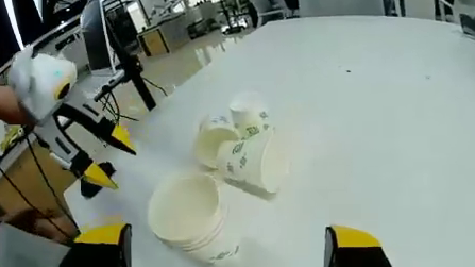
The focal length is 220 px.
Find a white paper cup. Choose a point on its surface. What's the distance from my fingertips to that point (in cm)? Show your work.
Where the fingertips would meet: pixel (245, 211), depth ≈ 12.8 cm
White paper cup: pixel (257, 161), depth ≈ 26.3 cm
Ahead = object depth − fingertip depth = 26.3 − 12.8 = 13.5 cm
Right of the fingertips ≈ 2.5 cm
Down from the fingertips ≈ -0.6 cm
Distance = √(ahead² + right² + down²) = √(13.5² + 2.5² + (-0.6)²) = 13.7 cm
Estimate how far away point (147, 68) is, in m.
4.382
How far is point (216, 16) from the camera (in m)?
5.162
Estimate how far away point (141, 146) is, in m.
0.506
